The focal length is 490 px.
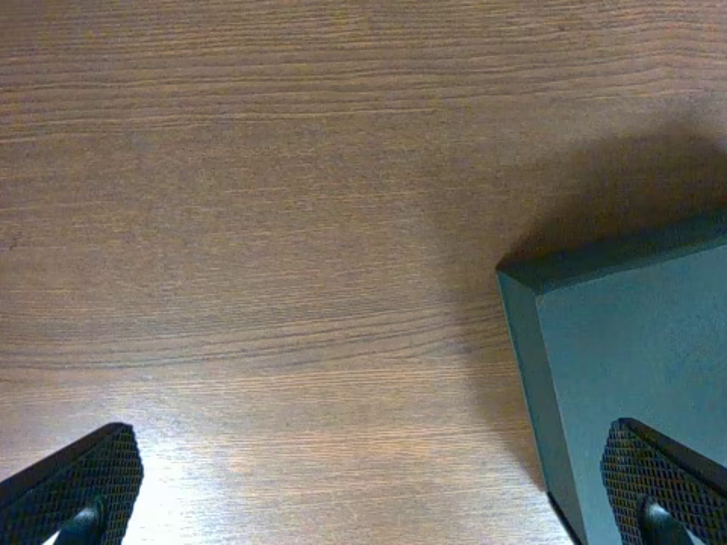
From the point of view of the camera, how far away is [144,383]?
1.175ft

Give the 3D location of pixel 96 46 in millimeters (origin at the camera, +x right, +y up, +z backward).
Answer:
(-174, 147, -322)

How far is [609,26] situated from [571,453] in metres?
0.27

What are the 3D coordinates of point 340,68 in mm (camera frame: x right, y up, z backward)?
(-15, 133, -321)

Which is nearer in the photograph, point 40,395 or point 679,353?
point 679,353

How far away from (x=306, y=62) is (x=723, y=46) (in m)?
0.27

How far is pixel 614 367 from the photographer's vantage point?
0.27 m

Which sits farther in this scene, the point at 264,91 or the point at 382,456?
the point at 382,456

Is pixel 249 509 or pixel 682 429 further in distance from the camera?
pixel 249 509

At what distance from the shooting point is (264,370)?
0.35 m

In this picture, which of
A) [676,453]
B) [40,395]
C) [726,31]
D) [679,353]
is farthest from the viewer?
[40,395]

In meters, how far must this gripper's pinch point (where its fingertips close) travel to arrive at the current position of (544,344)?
0.20

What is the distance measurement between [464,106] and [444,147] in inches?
1.15

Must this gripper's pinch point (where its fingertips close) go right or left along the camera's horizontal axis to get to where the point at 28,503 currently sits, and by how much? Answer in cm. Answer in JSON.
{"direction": "left", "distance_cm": 4.7}

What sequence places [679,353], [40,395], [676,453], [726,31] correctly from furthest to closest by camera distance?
[40,395] > [726,31] > [679,353] > [676,453]

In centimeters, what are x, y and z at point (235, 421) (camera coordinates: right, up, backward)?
(-9.3, -10.9, -36.2)

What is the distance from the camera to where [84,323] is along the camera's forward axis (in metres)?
0.35

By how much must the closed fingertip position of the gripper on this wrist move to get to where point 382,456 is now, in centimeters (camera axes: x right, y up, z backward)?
(1.3, -10.3, -26.9)

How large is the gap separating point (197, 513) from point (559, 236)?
33.7cm

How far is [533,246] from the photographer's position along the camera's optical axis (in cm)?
33.7

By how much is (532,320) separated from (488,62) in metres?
0.17

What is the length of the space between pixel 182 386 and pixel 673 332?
1.046 ft

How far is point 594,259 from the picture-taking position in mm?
292

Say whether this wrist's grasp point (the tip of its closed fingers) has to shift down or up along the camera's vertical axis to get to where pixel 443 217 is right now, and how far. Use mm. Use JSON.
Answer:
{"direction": "up", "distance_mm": 72}

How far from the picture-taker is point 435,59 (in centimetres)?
31.9

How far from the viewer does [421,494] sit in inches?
14.52

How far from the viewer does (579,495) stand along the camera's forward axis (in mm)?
279
